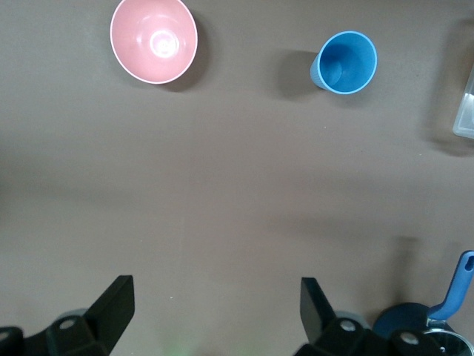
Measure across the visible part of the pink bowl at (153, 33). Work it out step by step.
Real size ~ 13.4 cm
Opposite edges: (111, 41), (197, 41)
Size in the image = 197 - 111 = 86 px
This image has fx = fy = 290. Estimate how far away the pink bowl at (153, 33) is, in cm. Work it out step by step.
Depth = focal length * real size / size in the image = 290 * 13.4 / 86 = 45.2 cm
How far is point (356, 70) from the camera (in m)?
0.446
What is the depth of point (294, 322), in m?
0.632
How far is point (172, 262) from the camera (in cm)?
59.7
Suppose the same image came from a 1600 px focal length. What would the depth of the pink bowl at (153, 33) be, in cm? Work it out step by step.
Depth = focal length * real size / size in the image = 1600 * 13.4 / 86 = 249.3 cm
